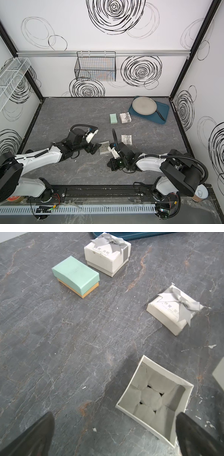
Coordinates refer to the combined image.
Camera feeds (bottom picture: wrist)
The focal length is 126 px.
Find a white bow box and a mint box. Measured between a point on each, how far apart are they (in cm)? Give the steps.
White bow box: at (107, 253), depth ≈ 25.8 cm
Mint box: at (76, 275), depth ≈ 23.9 cm
Gap across the image ≈ 7.8 cm
Depth gap = 25.8 - 23.9 = 1.9 cm
Total distance = √(gap across the image² + depth gap²) = √(7.8² + 1.9²) = 8.0 cm
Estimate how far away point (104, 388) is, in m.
0.186
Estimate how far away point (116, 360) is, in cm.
20.5
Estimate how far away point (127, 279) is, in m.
0.284
